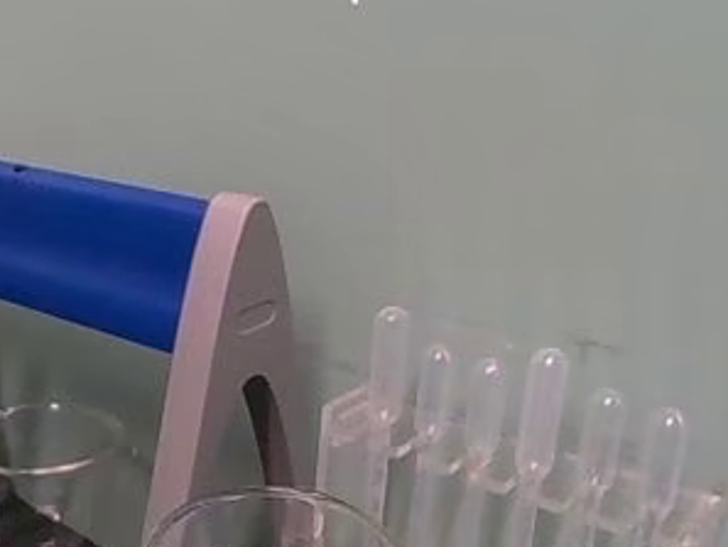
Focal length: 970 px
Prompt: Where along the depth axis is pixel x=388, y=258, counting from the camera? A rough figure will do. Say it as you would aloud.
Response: Four hundred seventy-five millimetres.

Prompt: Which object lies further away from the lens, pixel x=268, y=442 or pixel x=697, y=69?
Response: Pixel x=268, y=442.

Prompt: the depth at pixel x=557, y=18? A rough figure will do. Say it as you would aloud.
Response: Four hundred ten millimetres.

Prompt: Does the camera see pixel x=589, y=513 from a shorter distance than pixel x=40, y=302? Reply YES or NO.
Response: YES.

